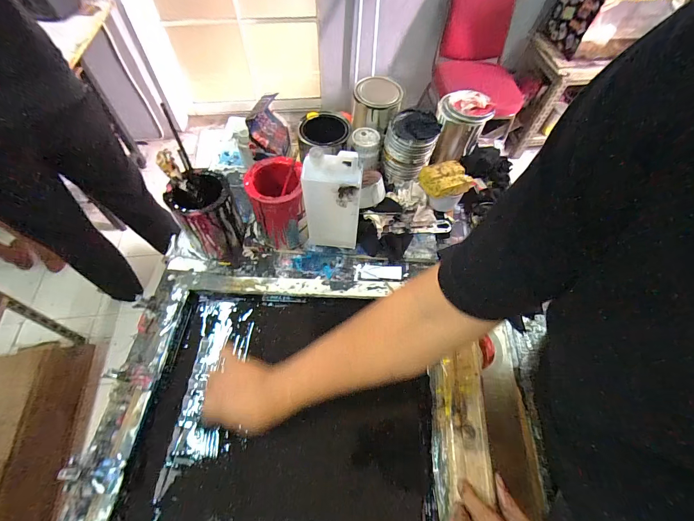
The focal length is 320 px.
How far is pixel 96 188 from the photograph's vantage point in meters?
1.14

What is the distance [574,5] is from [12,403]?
3.07m

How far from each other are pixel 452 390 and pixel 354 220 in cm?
31.2

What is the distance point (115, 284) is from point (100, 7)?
1.21 metres

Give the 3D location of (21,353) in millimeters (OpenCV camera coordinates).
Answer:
(-1361, 390, 1347)

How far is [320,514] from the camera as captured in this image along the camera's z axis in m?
0.44

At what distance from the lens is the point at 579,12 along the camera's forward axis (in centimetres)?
156.4

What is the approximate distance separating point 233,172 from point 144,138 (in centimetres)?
159.7

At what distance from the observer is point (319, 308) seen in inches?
22.81

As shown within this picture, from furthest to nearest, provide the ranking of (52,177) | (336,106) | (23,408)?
(336,106)
(23,408)
(52,177)

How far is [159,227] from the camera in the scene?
4.403ft

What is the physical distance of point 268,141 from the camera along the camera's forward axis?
0.62 m

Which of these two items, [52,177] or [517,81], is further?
[517,81]

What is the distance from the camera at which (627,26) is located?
1.54 metres

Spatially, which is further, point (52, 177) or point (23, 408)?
point (23, 408)

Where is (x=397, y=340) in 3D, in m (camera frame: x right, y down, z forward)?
(0.053, 0.085, 0.344)

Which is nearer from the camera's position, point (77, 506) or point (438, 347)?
point (438, 347)

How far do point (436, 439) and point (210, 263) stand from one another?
0.51 meters

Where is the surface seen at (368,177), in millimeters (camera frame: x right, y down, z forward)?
(47, -181, 704)

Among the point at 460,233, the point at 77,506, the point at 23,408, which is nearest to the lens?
the point at 77,506

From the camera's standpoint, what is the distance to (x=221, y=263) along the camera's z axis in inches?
25.55

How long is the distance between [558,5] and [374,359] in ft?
7.14

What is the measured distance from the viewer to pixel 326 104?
229.0 cm
